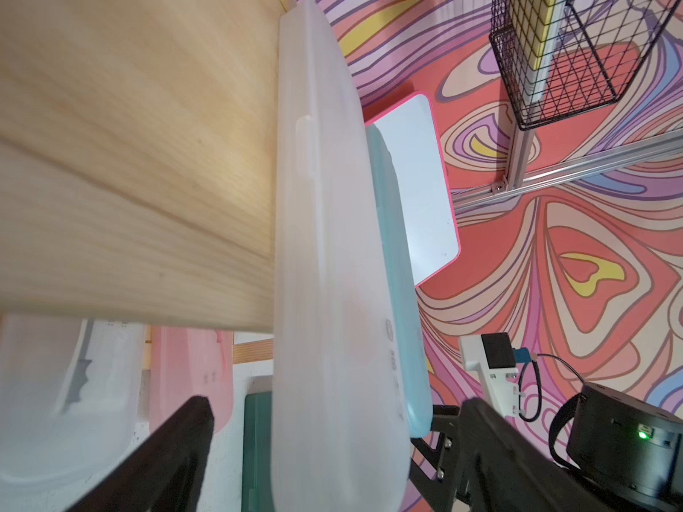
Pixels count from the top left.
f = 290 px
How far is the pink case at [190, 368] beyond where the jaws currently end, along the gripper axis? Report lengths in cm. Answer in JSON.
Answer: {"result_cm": 12}
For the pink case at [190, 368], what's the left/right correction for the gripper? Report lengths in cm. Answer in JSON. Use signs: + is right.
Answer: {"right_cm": -13}
